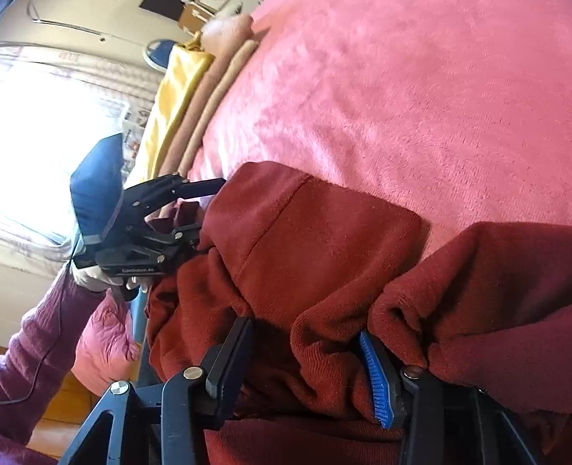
Question: What's the z-distance of the spot at pixel [213, 402] from the camera?
A. 14.8 centimeters
B. 9.5 centimeters
C. 6.1 centimeters
D. 23.1 centimeters
Answer: C

Question: What is the depth value of the spot at pixel [474, 395]?
A. 0.9 centimeters
B. 1.6 centimeters
C. 4.7 centimeters
D. 2.8 centimeters
Answer: C

Question: i need the depth for the spot at pixel [330, 373]
A. 4.7 centimeters
B. 12.4 centimeters
C. 7.7 centimeters
D. 2.9 centimeters
Answer: C

Question: which is deeper the spot at pixel [428, 412] or the spot at pixel [186, 377]
A. the spot at pixel [186, 377]
B. the spot at pixel [428, 412]
Answer: A

Question: How far does the camera sit from the spot at pixel [423, 455]?
A. 3.3 centimeters
B. 23.0 centimeters
C. 12.0 centimeters
D. 6.3 centimeters
Answer: A

Question: camera to the spot at pixel [269, 406] distance pls
A. 5.6 centimeters
B. 8.7 centimeters
Answer: B

